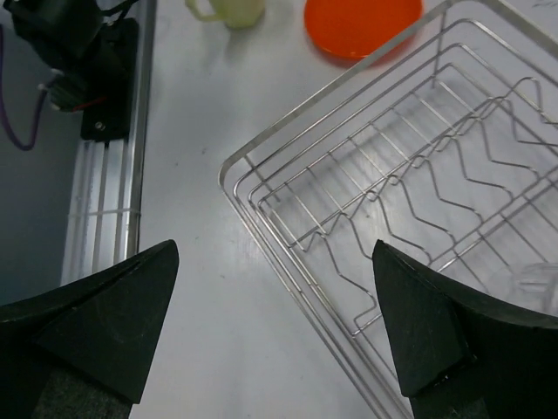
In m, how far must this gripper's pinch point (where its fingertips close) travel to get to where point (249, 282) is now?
0.25

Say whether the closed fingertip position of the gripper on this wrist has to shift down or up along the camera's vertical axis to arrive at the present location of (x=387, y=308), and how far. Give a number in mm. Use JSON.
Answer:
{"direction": "down", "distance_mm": 19}

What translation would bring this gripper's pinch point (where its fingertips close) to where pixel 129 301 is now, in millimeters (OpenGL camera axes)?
(-43, -11, 44)

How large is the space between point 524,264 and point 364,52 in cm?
30.6

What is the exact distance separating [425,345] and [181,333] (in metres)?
0.35

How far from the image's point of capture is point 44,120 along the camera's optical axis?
0.51 m

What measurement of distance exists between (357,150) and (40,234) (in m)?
0.43

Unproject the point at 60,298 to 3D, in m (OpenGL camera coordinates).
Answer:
(-0.056, -0.023, -0.084)

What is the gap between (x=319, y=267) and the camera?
38.1cm

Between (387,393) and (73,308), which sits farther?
(387,393)

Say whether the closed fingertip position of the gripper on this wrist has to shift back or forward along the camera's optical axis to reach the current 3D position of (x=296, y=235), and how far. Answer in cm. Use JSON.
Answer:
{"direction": "forward", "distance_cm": 24.7}

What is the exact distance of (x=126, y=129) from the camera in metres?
0.47

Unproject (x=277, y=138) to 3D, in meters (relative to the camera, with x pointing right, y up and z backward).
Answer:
(-0.010, 0.087, -0.433)

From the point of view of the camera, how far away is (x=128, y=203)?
1.454 ft

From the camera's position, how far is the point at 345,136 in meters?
0.42

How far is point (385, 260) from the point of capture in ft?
0.43

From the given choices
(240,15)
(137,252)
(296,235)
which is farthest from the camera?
(240,15)

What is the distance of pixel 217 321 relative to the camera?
386mm

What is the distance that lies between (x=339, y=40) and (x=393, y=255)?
40.3 centimetres

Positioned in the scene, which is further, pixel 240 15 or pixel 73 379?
pixel 240 15

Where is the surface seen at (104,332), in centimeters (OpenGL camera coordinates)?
(-4.9, -3.3, -9.2)

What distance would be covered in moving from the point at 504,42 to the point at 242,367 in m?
0.47

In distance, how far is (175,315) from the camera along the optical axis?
0.40 metres

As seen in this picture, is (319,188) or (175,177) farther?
(175,177)

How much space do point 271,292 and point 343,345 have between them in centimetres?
9.4

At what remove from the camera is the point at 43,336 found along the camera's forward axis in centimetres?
6.9

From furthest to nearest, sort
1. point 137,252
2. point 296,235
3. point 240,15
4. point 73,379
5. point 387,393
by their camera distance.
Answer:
1. point 240,15
2. point 137,252
3. point 296,235
4. point 387,393
5. point 73,379
